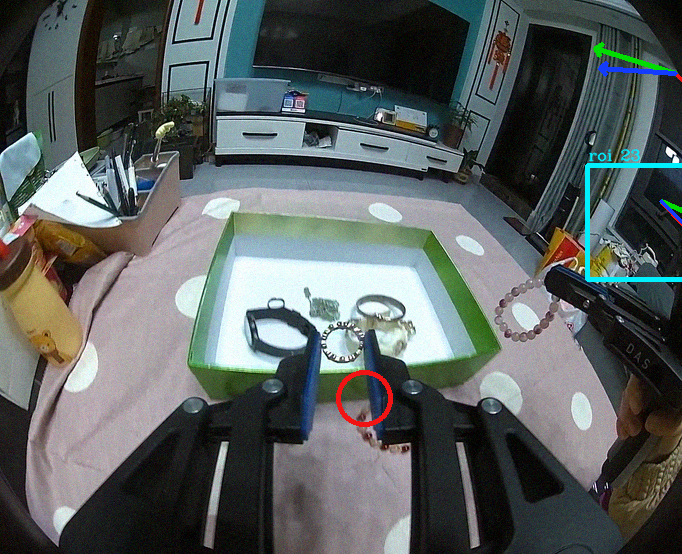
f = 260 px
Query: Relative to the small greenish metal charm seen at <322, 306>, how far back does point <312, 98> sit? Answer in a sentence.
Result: That's about 1.40 m.
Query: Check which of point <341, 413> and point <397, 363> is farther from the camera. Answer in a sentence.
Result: The more distant is point <341, 413>.
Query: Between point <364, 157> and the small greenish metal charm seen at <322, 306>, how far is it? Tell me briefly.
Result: Looks like 1.79 m.
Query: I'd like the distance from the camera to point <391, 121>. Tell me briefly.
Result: About 1.91 m.
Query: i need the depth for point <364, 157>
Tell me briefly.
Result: Looks like 1.84 m.
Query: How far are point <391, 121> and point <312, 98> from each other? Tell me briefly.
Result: Just about 0.67 m.
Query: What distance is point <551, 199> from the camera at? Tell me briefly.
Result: About 1.69 m from the camera.
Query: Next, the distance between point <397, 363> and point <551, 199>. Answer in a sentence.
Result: The distance is about 2.51 m.
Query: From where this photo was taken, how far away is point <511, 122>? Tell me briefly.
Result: Roughly 2.08 m.
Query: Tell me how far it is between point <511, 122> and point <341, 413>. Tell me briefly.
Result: Somewhere around 3.17 m.
